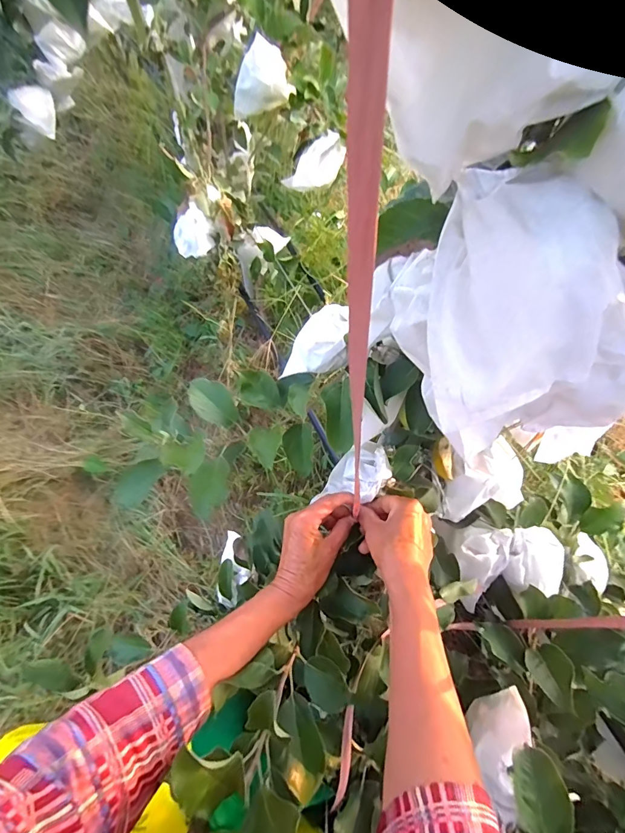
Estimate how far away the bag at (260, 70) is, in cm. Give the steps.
Edges: (257, 31), (257, 115)
Actual size ≈ 16.1 cm
Size in the image = 115 − 31 = 84 px
Focal length ≈ 390 px
Distance from the camera = focal length × actual size / size in the image = 390 × 16.1 / 84 = 74.8 cm
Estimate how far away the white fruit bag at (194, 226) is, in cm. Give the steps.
Edges: (193, 201), (193, 258)
Actual size ≈ 13.0 cm
Size in the image = 258 − 201 = 57 px
Distance from the camera = focal length × actual size / size in the image = 390 × 13.0 / 57 = 88.9 cm
